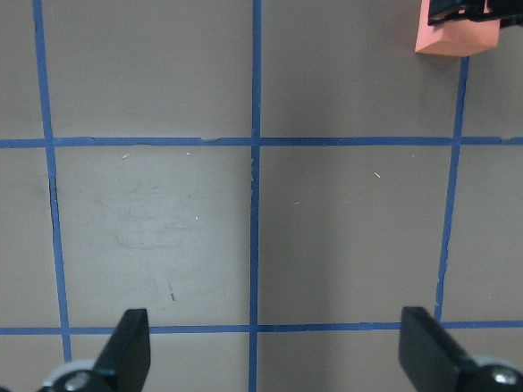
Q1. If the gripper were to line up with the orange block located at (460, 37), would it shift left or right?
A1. right

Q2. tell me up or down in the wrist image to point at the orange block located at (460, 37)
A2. up

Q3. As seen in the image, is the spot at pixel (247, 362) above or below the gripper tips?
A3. below

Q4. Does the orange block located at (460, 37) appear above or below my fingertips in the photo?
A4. above

